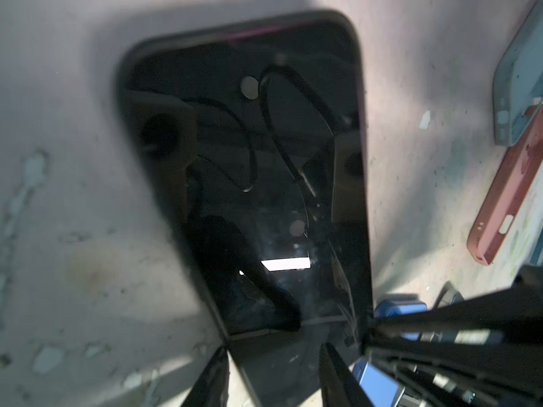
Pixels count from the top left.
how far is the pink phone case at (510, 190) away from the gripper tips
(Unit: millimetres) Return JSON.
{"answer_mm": 307}

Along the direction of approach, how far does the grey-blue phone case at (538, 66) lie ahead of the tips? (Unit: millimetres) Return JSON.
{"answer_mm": 175}

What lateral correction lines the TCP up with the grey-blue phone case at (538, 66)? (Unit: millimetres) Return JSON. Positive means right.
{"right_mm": 237}

